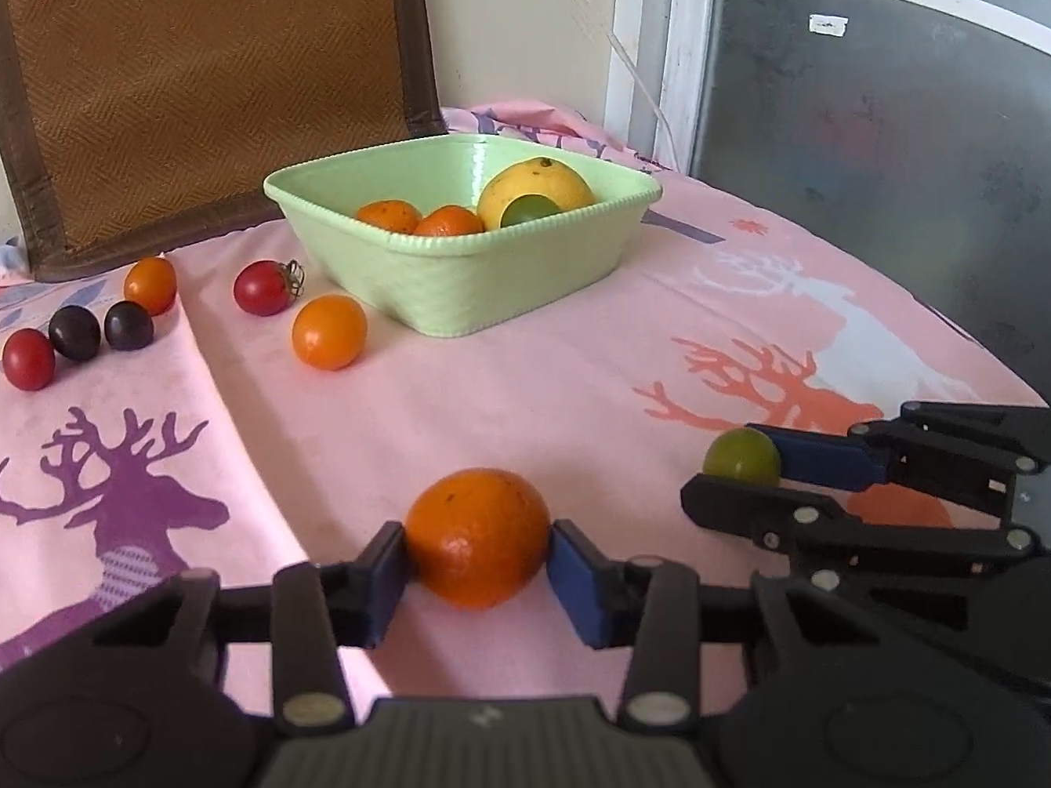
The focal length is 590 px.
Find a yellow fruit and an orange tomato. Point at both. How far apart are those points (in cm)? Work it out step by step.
Yellow fruit: pixel (534, 190), depth ≈ 27.0 cm
Orange tomato: pixel (328, 332), depth ≈ 22.5 cm
Gap across the image ≈ 11.4 cm
Depth gap = 27.0 − 22.5 = 4.5 cm
Distance = √(gap across the image² + depth gap²) = √(11.4² + 4.5²) = 12.3 cm
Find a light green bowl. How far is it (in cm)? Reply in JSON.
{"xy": [511, 284], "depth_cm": 24.9}
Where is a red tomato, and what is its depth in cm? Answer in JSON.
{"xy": [262, 288], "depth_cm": 26.0}
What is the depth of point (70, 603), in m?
0.138
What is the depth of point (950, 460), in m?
0.140
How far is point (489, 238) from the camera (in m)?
0.212
